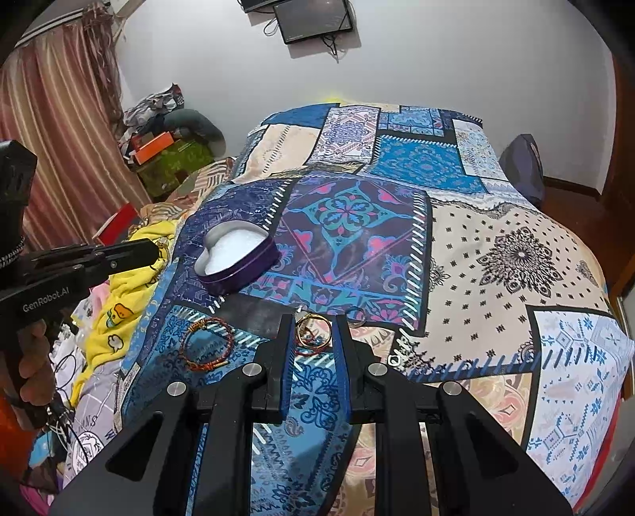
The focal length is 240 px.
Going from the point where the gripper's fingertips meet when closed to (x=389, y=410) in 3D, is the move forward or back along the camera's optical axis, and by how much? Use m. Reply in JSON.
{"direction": "back", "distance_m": 0.072}

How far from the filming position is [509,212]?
0.23 meters

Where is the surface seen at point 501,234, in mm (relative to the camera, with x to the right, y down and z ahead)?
(223, -33, 219)

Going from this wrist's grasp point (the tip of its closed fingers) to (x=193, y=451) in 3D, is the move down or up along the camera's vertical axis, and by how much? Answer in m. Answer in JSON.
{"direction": "down", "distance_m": 0.023}

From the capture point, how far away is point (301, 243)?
0.30 m

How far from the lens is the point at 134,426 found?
44mm

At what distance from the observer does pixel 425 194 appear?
12.98 inches

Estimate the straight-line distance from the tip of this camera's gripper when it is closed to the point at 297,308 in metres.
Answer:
0.12

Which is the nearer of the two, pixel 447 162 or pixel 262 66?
pixel 447 162

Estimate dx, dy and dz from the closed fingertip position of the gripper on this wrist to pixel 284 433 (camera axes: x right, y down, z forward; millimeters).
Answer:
(-20, 90, 20)

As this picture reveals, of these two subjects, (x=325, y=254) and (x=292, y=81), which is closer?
(x=325, y=254)

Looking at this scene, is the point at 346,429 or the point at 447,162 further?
the point at 447,162

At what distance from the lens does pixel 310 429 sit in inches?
5.93

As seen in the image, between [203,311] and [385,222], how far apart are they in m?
0.23

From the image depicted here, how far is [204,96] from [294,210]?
5.559 feet

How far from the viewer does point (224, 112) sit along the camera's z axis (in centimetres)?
143.7

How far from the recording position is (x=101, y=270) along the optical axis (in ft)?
0.37

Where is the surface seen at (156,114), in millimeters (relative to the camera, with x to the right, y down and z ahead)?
(-1052, -1012, 1206)

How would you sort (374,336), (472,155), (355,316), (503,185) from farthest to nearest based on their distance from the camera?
(472,155)
(503,185)
(355,316)
(374,336)

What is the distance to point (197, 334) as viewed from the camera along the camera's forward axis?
0.23 m

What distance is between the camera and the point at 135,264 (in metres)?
0.14

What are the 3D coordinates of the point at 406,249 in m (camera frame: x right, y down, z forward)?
(0.106, -0.014, 0.254)

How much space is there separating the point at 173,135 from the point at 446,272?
1.73 meters

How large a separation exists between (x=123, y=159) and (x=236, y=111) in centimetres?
95.5

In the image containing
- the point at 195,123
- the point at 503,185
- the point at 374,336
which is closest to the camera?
the point at 374,336

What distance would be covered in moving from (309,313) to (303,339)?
0.03 m

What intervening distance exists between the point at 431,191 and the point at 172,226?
1.961ft
